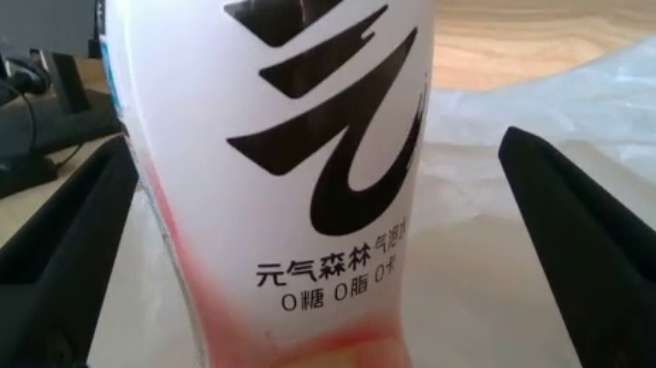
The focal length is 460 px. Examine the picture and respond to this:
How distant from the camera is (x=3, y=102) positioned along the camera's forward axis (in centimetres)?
64.3

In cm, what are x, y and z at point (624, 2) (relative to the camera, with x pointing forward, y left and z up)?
(31.7, -19.7, 12.2)

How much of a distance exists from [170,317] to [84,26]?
0.277 metres

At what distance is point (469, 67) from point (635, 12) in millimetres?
119

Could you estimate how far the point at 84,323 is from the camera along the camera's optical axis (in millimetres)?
84

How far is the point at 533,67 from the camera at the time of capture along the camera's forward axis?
0.370 m

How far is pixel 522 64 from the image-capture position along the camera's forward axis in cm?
37.4

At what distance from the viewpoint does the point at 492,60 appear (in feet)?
1.267

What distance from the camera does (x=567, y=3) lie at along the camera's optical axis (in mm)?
336

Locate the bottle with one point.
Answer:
(279, 152)

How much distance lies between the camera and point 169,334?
7.62 inches

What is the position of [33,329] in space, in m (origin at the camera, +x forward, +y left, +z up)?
(0.065, 0.044, -0.022)

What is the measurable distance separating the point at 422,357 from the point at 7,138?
0.500m

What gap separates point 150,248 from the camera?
257mm
